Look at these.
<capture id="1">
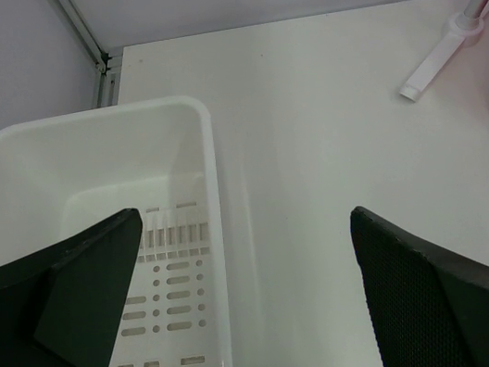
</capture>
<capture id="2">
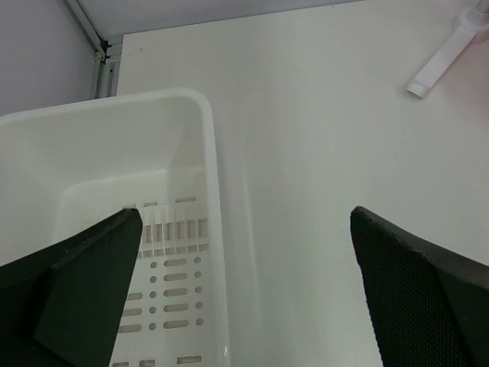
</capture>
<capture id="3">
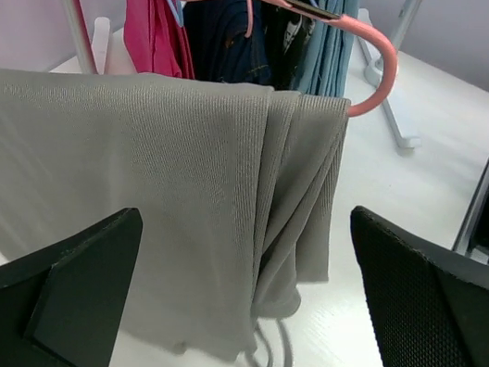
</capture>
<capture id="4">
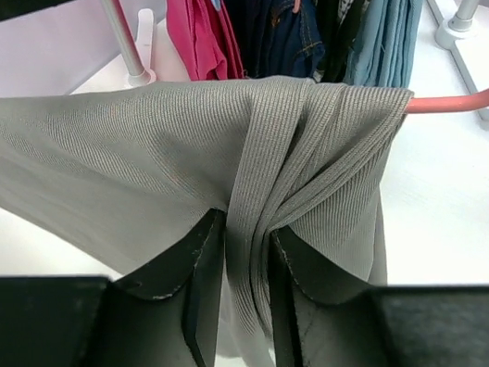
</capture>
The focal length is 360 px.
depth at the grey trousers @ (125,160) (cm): 12.9
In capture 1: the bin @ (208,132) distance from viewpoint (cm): 38.4
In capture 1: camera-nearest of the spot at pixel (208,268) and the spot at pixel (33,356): spot at pixel (33,356)
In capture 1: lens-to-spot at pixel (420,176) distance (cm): 51.2
